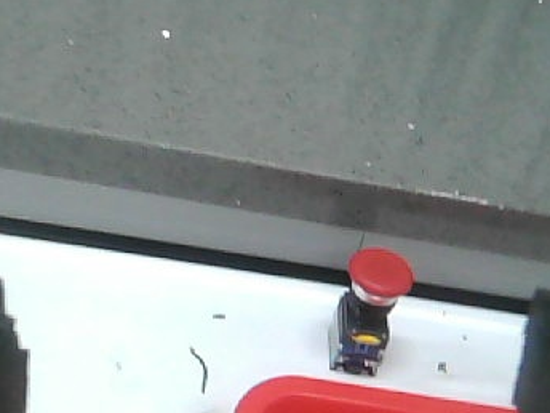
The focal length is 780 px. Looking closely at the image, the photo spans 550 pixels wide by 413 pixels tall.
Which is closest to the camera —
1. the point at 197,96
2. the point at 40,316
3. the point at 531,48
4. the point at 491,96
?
the point at 40,316

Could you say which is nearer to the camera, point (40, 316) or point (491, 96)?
point (40, 316)

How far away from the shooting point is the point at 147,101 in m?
0.524

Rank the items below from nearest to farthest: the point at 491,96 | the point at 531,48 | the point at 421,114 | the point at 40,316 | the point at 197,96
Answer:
the point at 40,316
the point at 197,96
the point at 421,114
the point at 491,96
the point at 531,48

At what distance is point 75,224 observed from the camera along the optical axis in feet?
1.764

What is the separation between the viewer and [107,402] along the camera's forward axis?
0.446 m

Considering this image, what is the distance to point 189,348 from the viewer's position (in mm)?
488

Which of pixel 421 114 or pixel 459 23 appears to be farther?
pixel 459 23

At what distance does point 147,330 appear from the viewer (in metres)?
0.493

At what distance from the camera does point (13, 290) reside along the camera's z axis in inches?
19.60

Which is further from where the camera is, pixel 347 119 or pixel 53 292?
pixel 347 119

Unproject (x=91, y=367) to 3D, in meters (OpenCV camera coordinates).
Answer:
(-0.106, 0.093, 0.464)

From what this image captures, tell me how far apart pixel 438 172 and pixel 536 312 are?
425mm

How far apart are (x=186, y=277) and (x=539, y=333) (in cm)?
44.4

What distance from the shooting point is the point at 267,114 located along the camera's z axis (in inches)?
21.31

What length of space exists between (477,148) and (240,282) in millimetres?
193

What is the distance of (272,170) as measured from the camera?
49.4cm

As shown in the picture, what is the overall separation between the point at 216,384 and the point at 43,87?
0.726 ft

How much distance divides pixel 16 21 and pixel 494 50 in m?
0.415

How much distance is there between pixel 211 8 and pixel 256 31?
5.0cm

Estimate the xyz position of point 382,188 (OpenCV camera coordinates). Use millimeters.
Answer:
(69, -12, 499)

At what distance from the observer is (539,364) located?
0.341ft

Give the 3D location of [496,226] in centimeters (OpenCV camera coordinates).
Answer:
(14.5, 1.3, 51.6)
